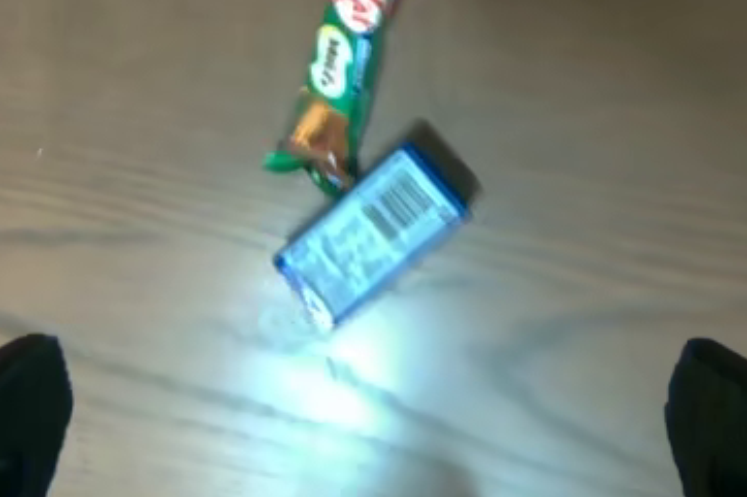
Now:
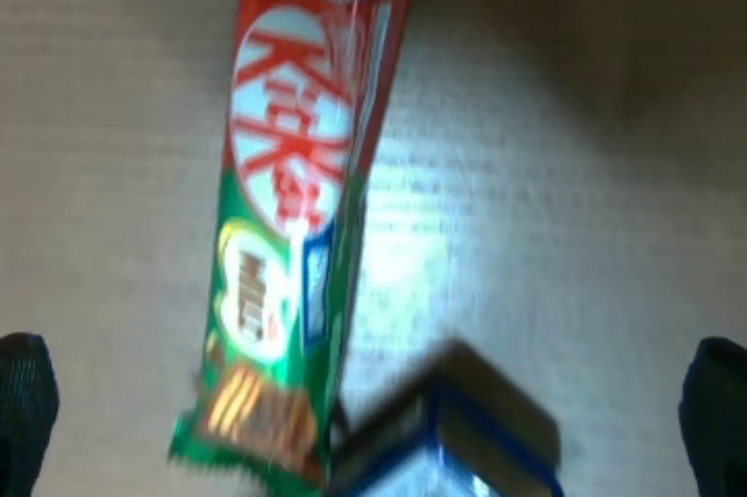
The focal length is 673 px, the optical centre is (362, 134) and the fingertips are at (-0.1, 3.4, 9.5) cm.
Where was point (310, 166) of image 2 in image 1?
out of view
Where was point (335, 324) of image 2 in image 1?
[366, 90]
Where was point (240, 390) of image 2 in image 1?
[315, 114]
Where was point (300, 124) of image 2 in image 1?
out of view
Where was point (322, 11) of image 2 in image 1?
out of view
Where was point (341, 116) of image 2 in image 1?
out of view
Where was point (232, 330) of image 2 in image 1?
[317, 80]
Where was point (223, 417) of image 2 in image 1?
[301, 132]
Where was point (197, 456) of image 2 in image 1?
[283, 159]
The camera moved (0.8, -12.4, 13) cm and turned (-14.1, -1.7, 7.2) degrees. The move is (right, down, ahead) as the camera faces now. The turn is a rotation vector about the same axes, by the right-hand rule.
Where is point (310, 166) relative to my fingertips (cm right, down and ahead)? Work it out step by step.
In image 1: out of view, so can't triangulate
Depth by eye: about 11.7 cm
Right of the camera = (x - centre x) * depth / focal length = (310 - 362) * 11.7 / 673 = -0.9 cm
Down from the camera = (y - centre y) * depth / focal length = (166 - 134) * 11.7 / 673 = 0.6 cm
From the fingertips = (right, down, depth) - fingertips = (-0.9, 0.6, 11.7) - (-0.1, 3.4, 9.5) = (-0.8, -2.8, 2.2) cm
Is that point where the fingertips would close? no
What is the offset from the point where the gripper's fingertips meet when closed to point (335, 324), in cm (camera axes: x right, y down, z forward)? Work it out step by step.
In image 1: (366, 90)
Lens distortion: small
Without the rotation = (366, 90) rotated by (14.1, 1.7, -7.2) degrees = (370, -84)
Parallax in y = -84 - 324 = -408 px
Pixels from centre = -84 - 134 = -218 px
Depth = (focal length * move down - pixels from centre * move ahead) / parallax = (673 * (-12.4) - (-218) * 13) / (-408) = (-8345.2 - (-2834)) / (-408) = -5511.2 / (-408) = 13.5 cm
Right of the camera = (x - centre x) * depth / focal length = (335 - 362) * 13.5 / 673 = -0.5 cm
Down from the camera = (y - centre y) * depth / focal length = (324 - 134) * 13.5 / 673 = 3.8 cm
From the fingertips = (right, down, depth) - fingertips = (-0.5, 3.8, 13.5) - (-0.1, 3.4, 9.5) = (-0.4, 0.4, 4.0) cm
Is that point where the fingertips would close? no
